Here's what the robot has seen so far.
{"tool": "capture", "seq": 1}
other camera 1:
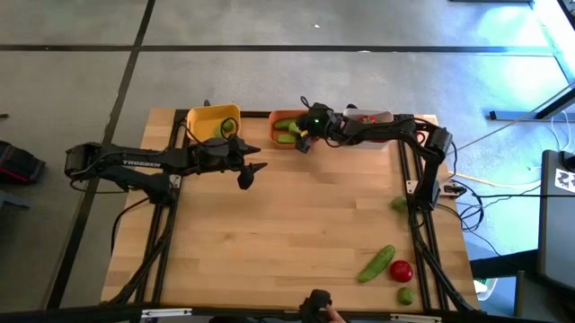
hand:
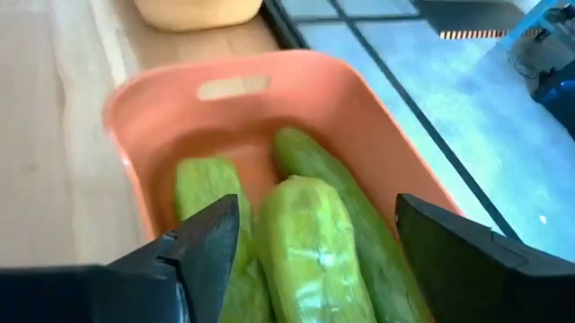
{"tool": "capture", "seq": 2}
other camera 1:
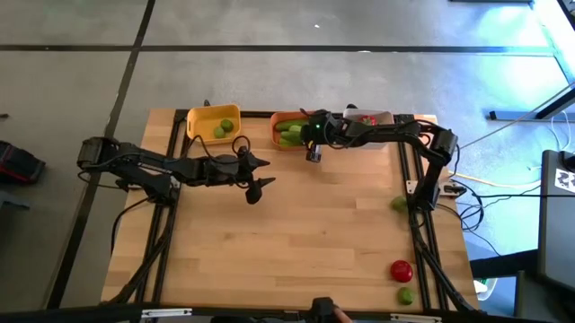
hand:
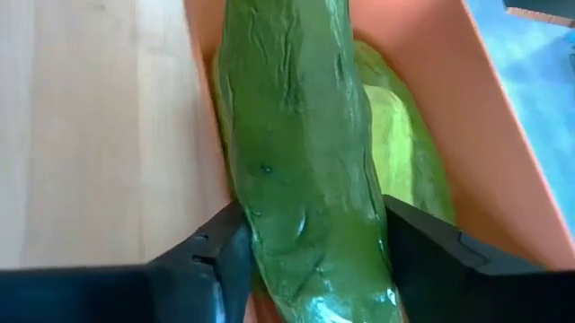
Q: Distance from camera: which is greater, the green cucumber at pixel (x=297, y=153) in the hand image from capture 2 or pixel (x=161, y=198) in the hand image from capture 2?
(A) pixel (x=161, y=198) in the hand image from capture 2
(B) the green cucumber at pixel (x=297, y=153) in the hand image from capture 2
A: (A)
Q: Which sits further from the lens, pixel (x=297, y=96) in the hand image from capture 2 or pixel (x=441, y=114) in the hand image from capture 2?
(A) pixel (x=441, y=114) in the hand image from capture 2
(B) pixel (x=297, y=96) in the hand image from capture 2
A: (A)
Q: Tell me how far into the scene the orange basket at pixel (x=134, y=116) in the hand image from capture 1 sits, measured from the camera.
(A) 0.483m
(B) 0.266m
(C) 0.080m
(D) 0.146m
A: (D)
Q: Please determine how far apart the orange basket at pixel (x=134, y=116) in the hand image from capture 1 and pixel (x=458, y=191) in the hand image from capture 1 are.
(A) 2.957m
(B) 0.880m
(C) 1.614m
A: (C)
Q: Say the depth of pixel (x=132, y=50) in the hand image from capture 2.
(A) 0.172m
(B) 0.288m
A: (A)
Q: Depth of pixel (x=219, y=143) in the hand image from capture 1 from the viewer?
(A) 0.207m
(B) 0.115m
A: (A)
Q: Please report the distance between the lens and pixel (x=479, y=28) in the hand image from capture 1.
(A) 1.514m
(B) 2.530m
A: (B)
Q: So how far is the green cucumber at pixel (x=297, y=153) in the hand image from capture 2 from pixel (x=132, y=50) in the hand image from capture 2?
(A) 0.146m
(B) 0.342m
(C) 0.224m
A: (A)
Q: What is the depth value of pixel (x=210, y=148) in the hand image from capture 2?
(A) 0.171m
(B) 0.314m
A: (A)
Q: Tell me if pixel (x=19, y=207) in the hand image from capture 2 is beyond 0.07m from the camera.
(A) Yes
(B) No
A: (A)
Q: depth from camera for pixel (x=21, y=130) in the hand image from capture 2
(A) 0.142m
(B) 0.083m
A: (A)
